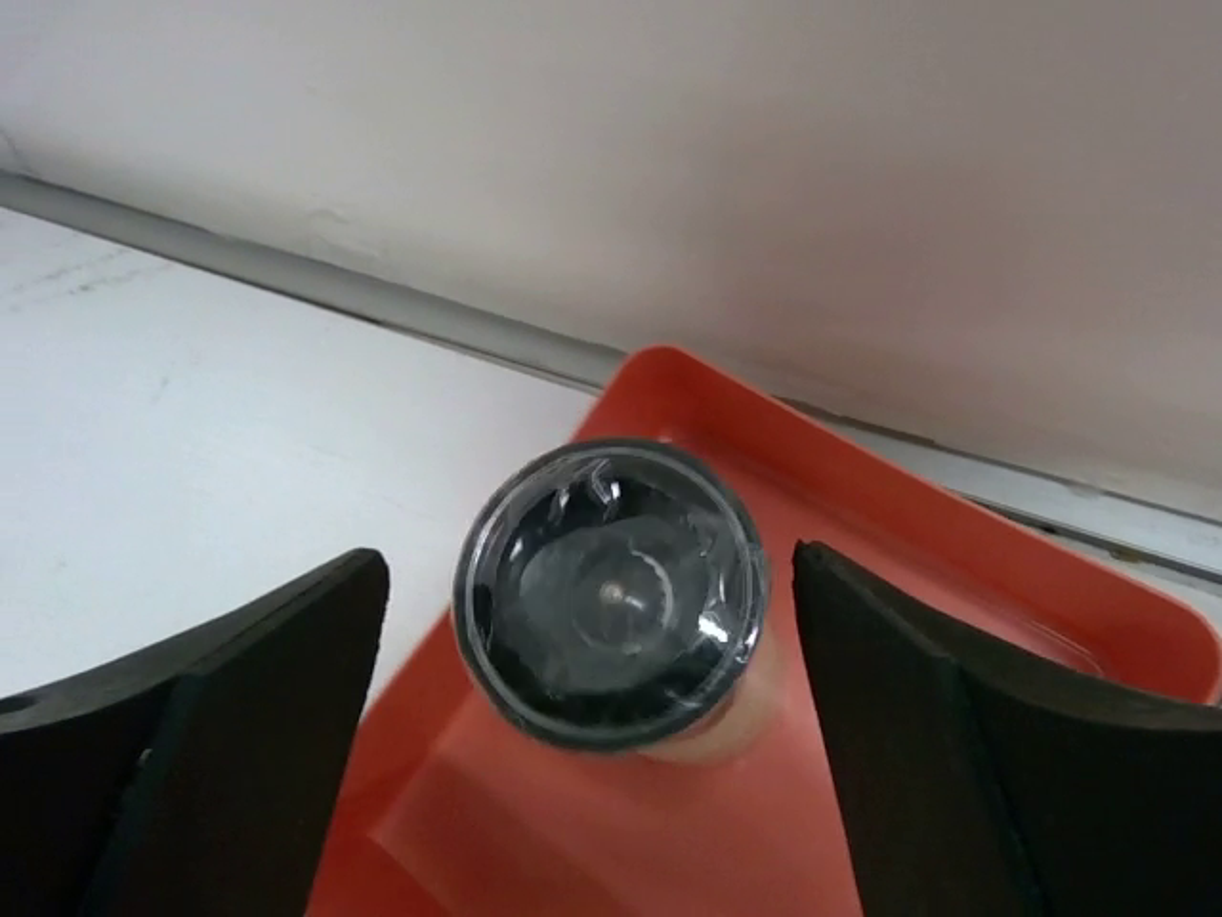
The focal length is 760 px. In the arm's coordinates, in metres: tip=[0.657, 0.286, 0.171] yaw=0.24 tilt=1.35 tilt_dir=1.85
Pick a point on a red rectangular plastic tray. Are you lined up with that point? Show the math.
Red rectangular plastic tray: pixel (464, 820)
Spot straight below the gripper: (588, 561)
Offset right in the image ≈ -0.073 m
Offset up in the image ≈ -0.041 m
Image right, in the arm's axes = (cos(yaw), sin(yaw)) = (cos(0.24), sin(0.24)) = (0.971, 0.238)
Image up, in the arm's axes = (-sin(yaw), cos(yaw)) = (-0.238, 0.971)
Move = offset right × image right + offset up × image up = -0.073 × (0.971, 0.238) + (-0.041) × (-0.238, 0.971) = (-0.061, -0.057) m
New position = tip + move = (0.657, 0.286) + (-0.061, -0.057) = (0.596, 0.229) m
Length of the move = √((-0.061)² + (-0.057)²) = 0.083 m
Lined up (within 0.02 m)? 0.083 ≥ 0.02, so no
